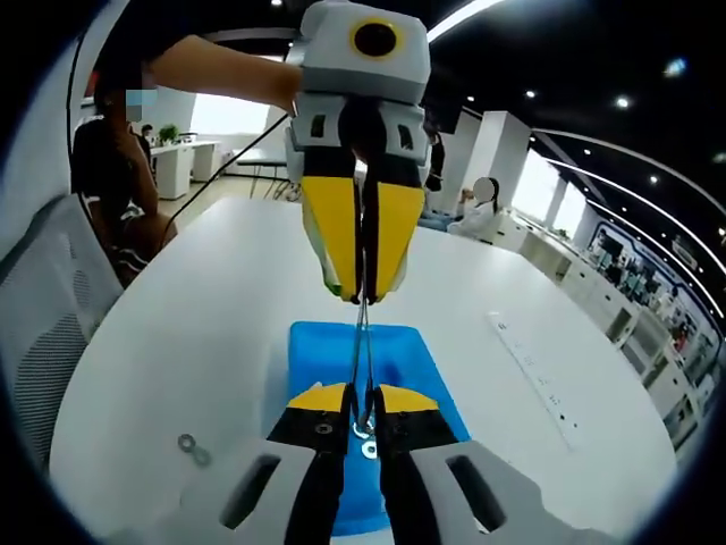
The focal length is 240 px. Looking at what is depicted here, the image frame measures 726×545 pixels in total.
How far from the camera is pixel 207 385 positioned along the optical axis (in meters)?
0.163

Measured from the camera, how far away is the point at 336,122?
0.106 m

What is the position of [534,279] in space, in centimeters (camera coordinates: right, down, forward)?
(59.3, 0.6, 68.7)

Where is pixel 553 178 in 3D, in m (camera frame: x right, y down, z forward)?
(4.343, -2.294, 3.921)

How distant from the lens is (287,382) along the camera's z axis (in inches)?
7.79

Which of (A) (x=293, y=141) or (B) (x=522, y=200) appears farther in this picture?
(B) (x=522, y=200)

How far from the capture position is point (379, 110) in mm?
118

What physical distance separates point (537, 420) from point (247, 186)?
4.100 meters

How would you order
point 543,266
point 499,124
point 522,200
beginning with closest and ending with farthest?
point 543,266 < point 499,124 < point 522,200

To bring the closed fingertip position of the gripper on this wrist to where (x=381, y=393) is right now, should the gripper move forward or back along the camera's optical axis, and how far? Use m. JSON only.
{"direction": "back", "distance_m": 0.028}

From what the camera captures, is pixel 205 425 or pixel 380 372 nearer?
pixel 205 425

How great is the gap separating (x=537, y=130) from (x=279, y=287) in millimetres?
4887

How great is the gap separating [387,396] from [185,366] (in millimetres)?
197

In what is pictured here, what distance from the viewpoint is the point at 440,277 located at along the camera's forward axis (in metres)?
0.477

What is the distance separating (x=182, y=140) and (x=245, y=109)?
123.6cm

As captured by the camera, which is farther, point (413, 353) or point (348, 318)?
point (348, 318)

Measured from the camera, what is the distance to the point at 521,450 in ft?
0.545

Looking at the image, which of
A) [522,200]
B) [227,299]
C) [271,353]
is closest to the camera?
[271,353]

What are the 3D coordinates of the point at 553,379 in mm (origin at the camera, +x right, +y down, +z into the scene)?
(303, 164, 272)

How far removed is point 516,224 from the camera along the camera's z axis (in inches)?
104.99

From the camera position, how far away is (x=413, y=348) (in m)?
0.223

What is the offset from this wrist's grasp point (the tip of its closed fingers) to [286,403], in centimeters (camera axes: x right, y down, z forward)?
(-7.2, 4.6, 5.3)

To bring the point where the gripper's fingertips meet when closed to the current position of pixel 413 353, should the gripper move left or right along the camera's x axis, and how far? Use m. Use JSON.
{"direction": "right", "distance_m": 0.043}

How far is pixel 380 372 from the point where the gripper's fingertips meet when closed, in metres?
0.115

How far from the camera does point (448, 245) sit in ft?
2.269

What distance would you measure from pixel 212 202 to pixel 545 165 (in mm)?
6245

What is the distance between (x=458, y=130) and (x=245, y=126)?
152.64 inches
